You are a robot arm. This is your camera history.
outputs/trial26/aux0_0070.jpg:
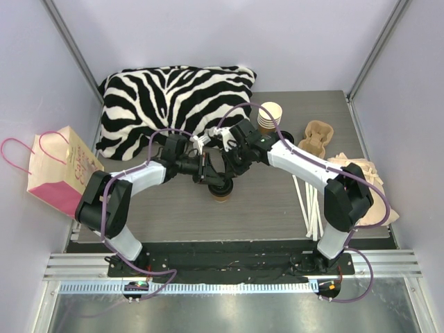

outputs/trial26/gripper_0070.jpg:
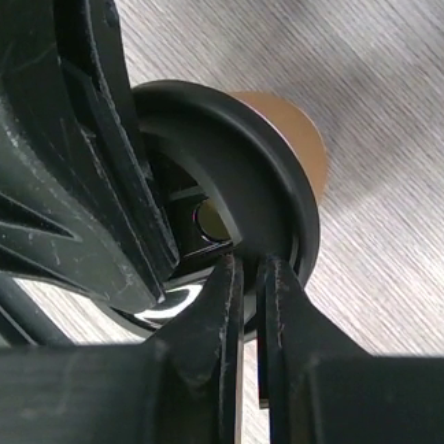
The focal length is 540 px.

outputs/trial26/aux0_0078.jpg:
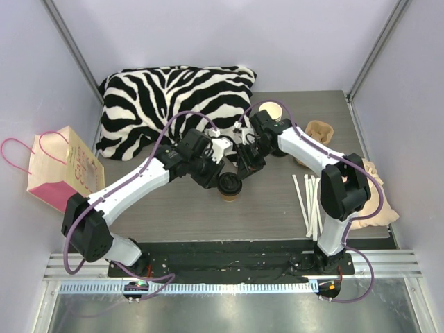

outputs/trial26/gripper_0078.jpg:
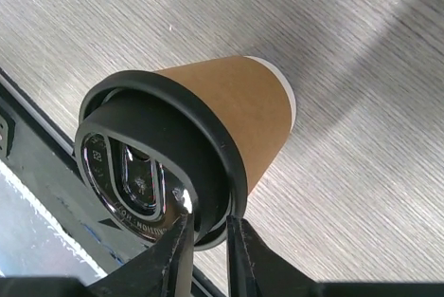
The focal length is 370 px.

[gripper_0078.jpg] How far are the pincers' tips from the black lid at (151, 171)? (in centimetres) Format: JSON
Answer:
{"value_cm": 3}
